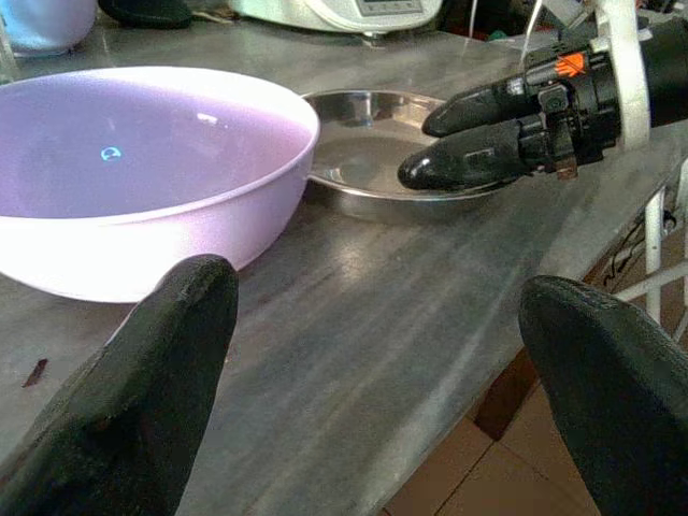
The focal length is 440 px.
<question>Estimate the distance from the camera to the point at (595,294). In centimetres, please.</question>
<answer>Roughly 8.2 cm from the viewpoint.</answer>
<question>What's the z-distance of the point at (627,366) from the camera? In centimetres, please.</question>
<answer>Looks like 6.6 cm.</answer>
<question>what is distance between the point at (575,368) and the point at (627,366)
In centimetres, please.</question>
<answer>That's roughly 1.3 cm.</answer>
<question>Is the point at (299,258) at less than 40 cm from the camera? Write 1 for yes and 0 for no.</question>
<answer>1</answer>
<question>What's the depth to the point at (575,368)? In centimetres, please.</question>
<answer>The point at (575,368) sits about 7.9 cm away.</answer>
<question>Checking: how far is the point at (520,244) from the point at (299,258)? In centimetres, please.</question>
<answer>11.2 cm or so.</answer>
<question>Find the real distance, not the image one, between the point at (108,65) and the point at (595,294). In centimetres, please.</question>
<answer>Estimated: 48.0 cm.</answer>
